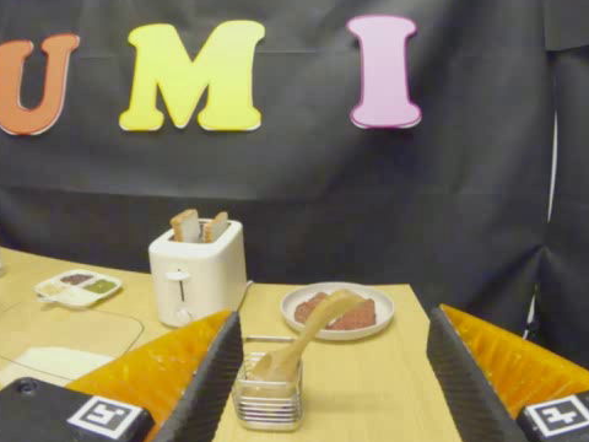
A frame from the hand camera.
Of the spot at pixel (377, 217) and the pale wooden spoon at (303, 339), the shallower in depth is the pale wooden spoon at (303, 339).
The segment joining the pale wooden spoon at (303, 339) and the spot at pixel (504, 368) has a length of 0.335 metres.
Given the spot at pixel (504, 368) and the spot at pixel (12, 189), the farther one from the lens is the spot at pixel (12, 189).
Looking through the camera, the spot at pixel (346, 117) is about 0.849 metres away.
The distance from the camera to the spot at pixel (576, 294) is 0.782 metres.
